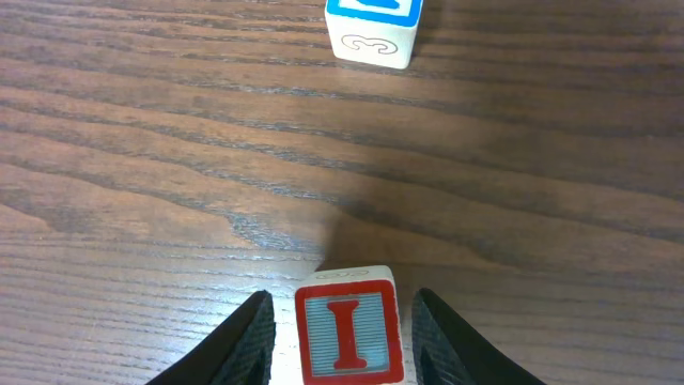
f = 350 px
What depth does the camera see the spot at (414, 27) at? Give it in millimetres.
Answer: 106 millimetres
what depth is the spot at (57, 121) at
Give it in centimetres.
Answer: 14.9 centimetres
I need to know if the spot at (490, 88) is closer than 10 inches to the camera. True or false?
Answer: true
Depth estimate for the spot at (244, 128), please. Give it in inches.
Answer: 5.5 inches
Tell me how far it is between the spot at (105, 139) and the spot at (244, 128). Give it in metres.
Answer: 0.061 metres
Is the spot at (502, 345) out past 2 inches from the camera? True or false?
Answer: true
